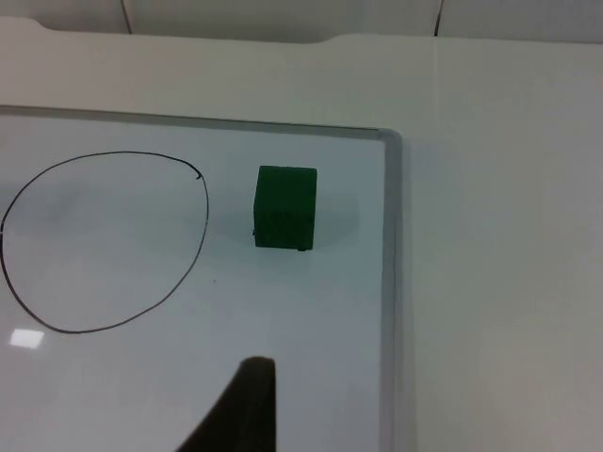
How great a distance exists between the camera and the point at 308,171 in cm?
47.4

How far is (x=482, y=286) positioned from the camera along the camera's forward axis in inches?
18.22

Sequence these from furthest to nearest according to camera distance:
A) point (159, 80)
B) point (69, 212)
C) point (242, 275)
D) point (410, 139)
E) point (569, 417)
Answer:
point (159, 80), point (410, 139), point (69, 212), point (242, 275), point (569, 417)

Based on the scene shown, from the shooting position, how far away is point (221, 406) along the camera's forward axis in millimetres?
95

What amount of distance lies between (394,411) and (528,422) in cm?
8.9

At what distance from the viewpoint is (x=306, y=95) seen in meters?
0.64

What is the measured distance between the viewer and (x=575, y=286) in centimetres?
46.4

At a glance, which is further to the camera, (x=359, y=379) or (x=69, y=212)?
(x=69, y=212)

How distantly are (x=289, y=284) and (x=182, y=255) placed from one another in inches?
3.77

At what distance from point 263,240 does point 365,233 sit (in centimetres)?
9.0

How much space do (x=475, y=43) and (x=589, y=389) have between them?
0.46 meters

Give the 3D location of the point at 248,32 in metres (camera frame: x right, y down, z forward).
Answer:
(-0.068, -0.274, 0.754)

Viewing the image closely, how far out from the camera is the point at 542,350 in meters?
0.42

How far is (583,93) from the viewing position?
64.2 centimetres

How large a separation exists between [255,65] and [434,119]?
0.729ft

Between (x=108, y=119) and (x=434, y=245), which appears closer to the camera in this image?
(x=434, y=245)

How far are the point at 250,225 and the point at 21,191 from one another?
217 millimetres

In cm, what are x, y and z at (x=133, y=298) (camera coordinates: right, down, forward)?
(-13.1, 4.4, 45.3)

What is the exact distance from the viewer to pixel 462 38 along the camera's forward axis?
2.402 feet

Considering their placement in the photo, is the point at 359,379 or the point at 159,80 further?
the point at 159,80

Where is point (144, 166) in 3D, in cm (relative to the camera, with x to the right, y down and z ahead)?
(-15.1, -7.4, 55.8)

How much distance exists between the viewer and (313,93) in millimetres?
643

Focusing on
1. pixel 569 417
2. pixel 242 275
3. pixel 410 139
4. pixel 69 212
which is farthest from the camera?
pixel 410 139
